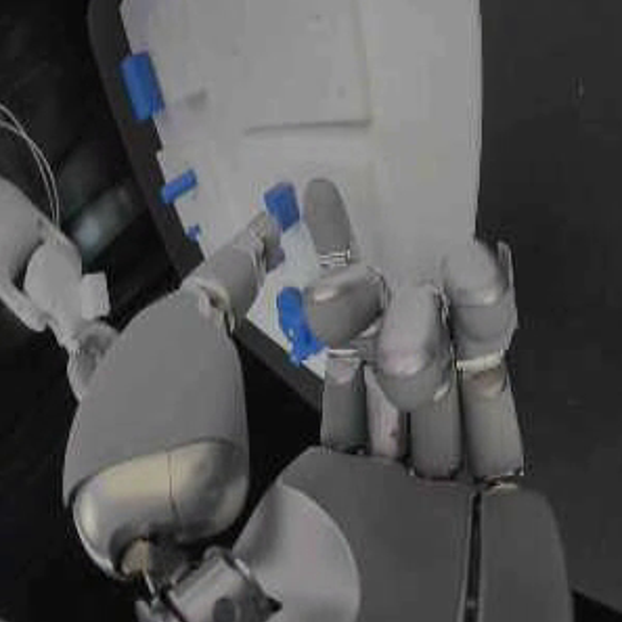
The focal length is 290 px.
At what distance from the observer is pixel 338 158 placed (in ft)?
0.457

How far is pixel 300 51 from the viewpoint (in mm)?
113

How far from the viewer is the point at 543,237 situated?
9.2 cm

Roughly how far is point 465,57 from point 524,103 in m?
0.026

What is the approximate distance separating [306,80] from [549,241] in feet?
0.419

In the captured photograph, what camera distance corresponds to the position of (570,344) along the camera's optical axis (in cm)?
10.1

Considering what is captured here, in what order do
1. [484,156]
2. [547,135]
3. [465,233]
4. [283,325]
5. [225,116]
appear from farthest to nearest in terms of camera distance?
[283,325], [225,116], [465,233], [484,156], [547,135]

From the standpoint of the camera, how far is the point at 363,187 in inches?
5.36

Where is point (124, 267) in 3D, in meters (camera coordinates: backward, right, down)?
(-1.039, -0.796, -0.138)

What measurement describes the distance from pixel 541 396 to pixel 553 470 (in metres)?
0.065

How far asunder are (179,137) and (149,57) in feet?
0.272

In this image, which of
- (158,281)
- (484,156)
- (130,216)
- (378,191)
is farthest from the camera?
(158,281)

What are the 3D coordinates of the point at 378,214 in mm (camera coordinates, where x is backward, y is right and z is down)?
(-144, 36, -41)

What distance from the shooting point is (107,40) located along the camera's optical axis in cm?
32.0

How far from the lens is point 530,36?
0.058 metres

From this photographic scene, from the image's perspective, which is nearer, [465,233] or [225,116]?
[465,233]

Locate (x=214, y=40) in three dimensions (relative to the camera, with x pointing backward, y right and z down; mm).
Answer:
(-151, -68, -147)

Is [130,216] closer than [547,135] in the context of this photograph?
No

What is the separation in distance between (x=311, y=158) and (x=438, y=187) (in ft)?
0.246

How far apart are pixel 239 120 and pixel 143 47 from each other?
0.659ft

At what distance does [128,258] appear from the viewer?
1.040 metres

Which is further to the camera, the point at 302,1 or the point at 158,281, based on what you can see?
the point at 158,281

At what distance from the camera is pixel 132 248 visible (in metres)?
1.036
